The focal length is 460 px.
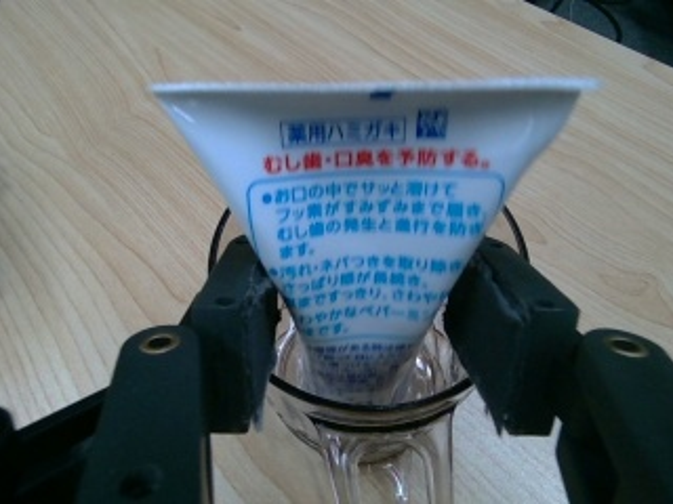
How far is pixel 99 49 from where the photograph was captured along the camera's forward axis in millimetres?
325

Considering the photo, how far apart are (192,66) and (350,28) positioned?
11.7 centimetres

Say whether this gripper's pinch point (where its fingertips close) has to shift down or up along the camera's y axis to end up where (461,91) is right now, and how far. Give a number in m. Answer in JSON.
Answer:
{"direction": "up", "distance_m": 0.026}

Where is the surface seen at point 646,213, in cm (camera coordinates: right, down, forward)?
(16.2, -2.0, 24.1)

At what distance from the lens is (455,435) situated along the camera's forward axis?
0.183m

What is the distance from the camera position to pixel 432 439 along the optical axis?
0.593 feet

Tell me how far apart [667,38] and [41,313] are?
1786mm

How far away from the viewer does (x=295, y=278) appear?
72 mm

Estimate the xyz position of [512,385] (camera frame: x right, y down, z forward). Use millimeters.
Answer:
(29, 22, 77)

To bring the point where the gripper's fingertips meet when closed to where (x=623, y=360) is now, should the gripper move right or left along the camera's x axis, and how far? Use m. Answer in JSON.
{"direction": "right", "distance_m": 0.035}

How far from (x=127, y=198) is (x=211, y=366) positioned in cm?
20.7

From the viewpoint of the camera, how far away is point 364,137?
0.059m

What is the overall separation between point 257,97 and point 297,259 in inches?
0.98

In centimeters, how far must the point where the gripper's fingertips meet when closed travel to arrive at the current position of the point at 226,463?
11.2

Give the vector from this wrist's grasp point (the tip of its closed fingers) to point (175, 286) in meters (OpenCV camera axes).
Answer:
(-0.085, 0.010, 0.108)

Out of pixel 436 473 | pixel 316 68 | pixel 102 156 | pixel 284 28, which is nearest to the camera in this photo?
pixel 436 473

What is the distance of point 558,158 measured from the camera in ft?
0.860

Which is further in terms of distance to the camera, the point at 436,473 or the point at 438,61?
the point at 438,61

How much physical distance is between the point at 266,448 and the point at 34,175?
0.210 m

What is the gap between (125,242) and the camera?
235mm

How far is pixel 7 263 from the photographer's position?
230 millimetres

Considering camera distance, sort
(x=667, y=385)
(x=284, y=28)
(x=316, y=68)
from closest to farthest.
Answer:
(x=667, y=385), (x=316, y=68), (x=284, y=28)

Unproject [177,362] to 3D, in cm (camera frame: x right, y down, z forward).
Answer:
(-2.3, 1.6, 6.4)

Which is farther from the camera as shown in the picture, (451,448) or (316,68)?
(316,68)

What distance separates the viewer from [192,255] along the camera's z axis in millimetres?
229

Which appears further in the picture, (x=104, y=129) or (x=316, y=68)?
(x=316, y=68)
